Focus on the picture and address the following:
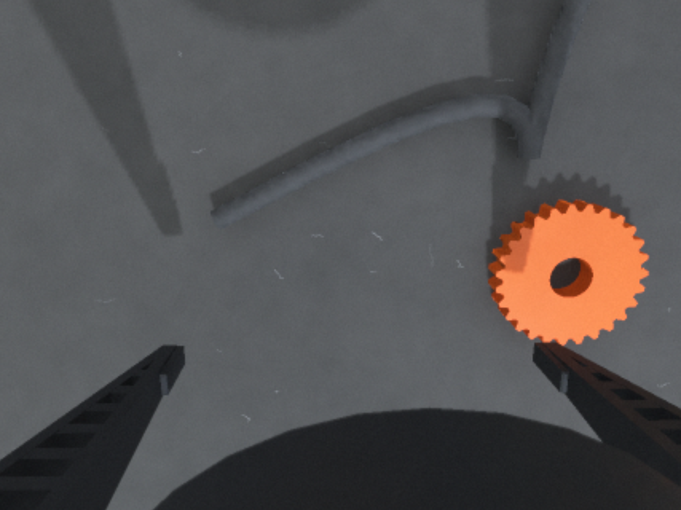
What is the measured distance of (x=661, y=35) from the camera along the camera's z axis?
15.2 centimetres

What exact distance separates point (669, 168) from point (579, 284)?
4.4cm

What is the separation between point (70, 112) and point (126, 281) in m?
0.056

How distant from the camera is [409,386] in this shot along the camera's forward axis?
0.183 meters

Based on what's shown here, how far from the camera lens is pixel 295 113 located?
6.11 inches

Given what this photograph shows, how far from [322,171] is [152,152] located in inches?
2.14

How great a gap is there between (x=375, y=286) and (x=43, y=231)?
0.112 meters

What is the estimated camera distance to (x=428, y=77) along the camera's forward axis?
0.153 meters

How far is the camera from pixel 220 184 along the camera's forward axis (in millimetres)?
161

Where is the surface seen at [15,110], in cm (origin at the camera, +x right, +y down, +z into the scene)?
(-10.1, -4.5, 15.3)

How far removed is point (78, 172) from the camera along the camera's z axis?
0.159 meters

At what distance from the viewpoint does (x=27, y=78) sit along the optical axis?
0.494 feet

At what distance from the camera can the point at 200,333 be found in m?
0.175

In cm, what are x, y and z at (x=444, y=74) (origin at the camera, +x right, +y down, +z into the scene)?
(3.0, -5.3, 15.3)
